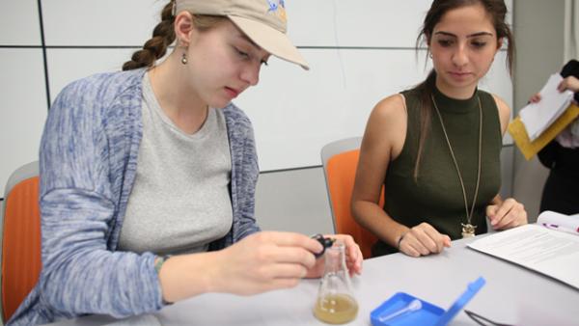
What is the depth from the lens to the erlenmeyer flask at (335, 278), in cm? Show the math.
Edges: (343, 245), (327, 323)
Actual size parallel to the image plane ≈ 13.9 cm
Apparent size = sqrt((343 - 327)^2 + (323 - 245)^2) = 80 px
Focal length ≈ 400 px
Depth = focal length * actual size / apparent size = 400 * 13.9 / 80 = 69.5 cm
